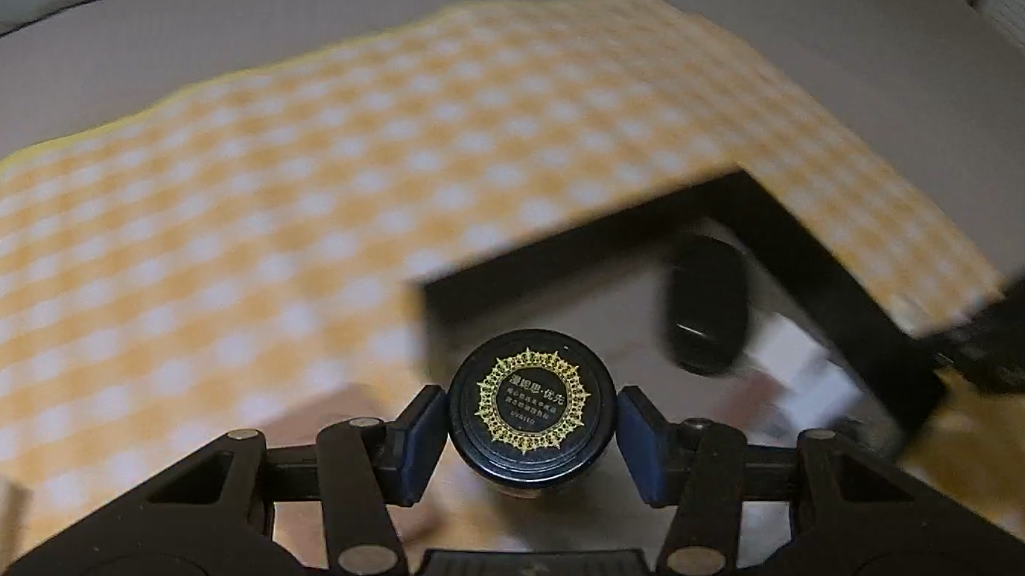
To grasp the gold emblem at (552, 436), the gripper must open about 2.7 cm.
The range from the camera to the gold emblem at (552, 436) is 13.7 cm.
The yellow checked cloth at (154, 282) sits 27.2 cm from the camera.
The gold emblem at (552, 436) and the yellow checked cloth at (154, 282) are 26.6 cm apart.
